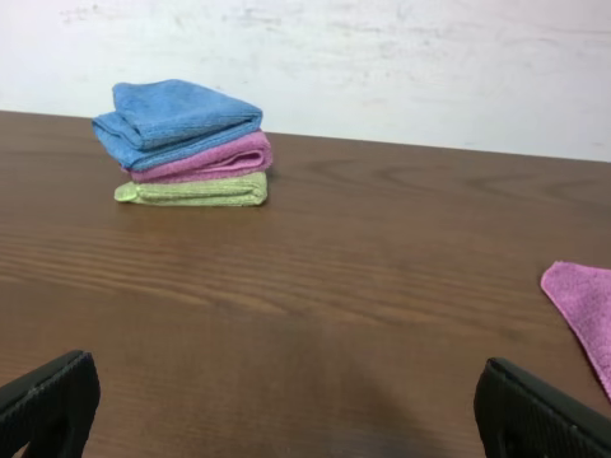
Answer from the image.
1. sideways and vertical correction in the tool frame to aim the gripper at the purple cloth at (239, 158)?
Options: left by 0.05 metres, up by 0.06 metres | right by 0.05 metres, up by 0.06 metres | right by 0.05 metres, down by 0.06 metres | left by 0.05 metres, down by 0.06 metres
left by 0.05 metres, down by 0.06 metres
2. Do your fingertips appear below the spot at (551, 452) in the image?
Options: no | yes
no
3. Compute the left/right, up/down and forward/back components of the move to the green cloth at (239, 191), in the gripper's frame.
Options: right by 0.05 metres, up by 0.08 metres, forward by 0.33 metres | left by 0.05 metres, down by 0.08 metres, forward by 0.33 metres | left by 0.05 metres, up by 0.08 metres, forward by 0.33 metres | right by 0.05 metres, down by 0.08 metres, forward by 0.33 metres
left by 0.05 metres, down by 0.08 metres, forward by 0.33 metres
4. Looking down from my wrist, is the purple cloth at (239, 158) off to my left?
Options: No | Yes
Yes
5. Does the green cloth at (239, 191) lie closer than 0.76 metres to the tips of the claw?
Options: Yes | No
Yes
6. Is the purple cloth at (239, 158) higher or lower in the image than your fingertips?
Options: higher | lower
higher
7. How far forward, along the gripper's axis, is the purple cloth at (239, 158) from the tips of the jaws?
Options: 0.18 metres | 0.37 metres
0.37 metres
